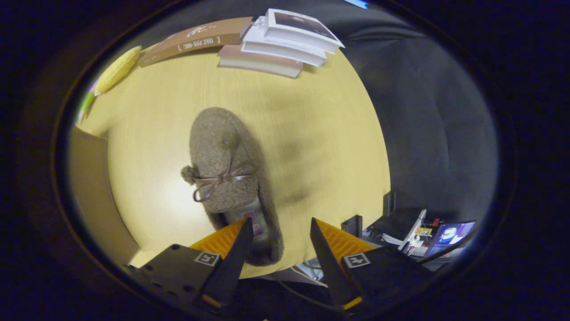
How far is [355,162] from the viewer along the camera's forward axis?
301mm

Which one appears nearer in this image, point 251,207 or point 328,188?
point 251,207

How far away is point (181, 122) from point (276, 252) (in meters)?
0.256

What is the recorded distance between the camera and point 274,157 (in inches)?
9.28

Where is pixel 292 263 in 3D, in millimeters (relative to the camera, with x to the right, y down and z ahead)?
(7, 233, 240)

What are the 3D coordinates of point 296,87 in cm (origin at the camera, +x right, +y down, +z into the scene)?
(1.6, -18.7, 26.1)

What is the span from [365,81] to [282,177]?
841 millimetres

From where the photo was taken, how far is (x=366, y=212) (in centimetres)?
31.4

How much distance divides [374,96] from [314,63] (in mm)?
647

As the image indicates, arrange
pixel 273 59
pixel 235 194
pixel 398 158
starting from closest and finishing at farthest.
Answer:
1. pixel 235 194
2. pixel 273 59
3. pixel 398 158

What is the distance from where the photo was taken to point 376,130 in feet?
1.128

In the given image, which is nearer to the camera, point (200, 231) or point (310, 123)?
point (200, 231)

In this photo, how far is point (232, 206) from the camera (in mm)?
128

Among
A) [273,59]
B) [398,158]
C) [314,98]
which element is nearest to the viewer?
[273,59]

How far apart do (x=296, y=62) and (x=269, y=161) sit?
23.0 centimetres

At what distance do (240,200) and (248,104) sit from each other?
186mm

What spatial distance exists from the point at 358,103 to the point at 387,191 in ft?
0.976

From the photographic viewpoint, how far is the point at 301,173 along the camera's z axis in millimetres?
252

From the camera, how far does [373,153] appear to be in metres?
0.331

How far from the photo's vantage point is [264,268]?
0.215 metres

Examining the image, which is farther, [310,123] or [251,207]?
[310,123]

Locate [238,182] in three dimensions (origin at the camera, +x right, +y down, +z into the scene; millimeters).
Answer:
(-50, 18, 136)

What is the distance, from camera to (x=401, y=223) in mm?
843
